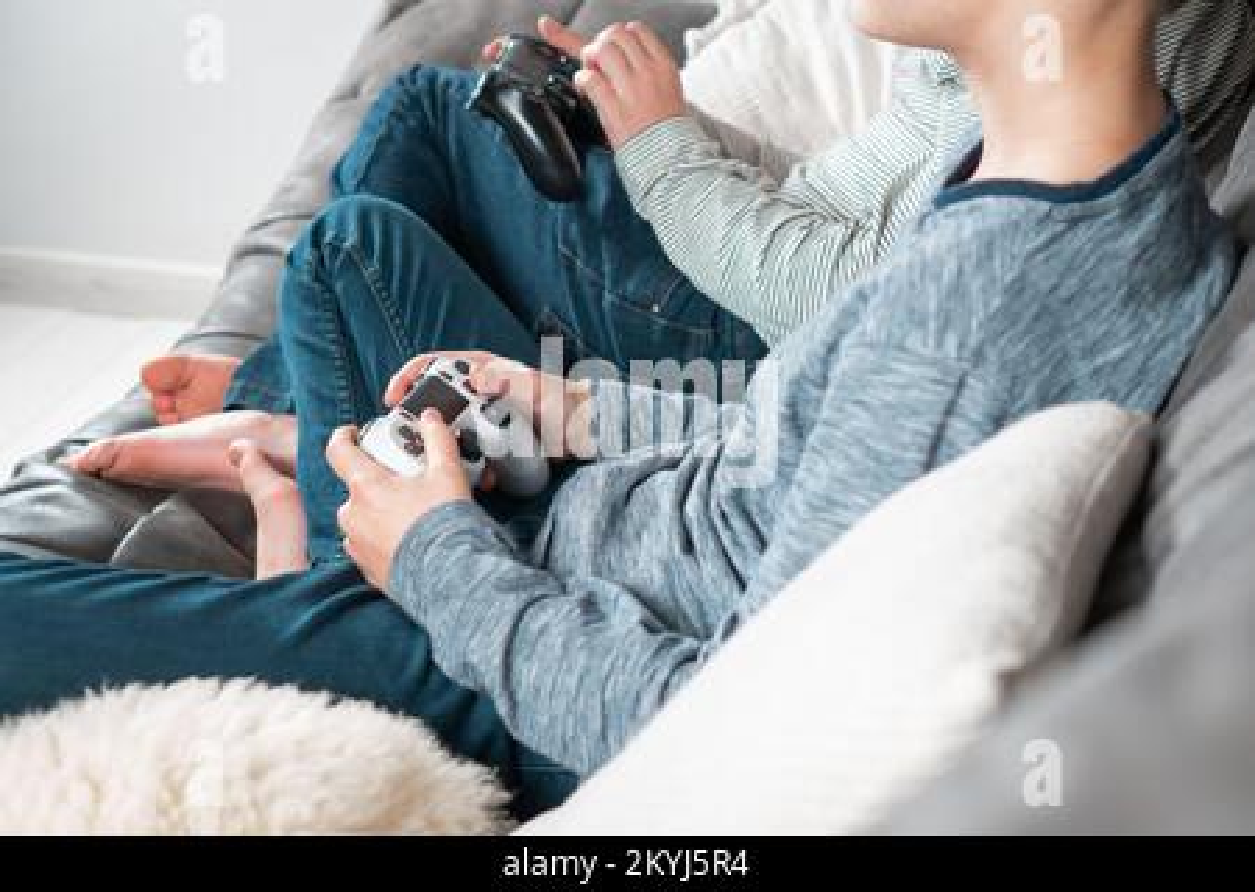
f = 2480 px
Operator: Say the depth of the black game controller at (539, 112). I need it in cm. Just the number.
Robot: 197.5
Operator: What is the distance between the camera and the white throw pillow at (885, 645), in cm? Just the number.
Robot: 122.3
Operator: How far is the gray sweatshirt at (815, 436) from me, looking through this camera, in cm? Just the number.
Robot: 145.3
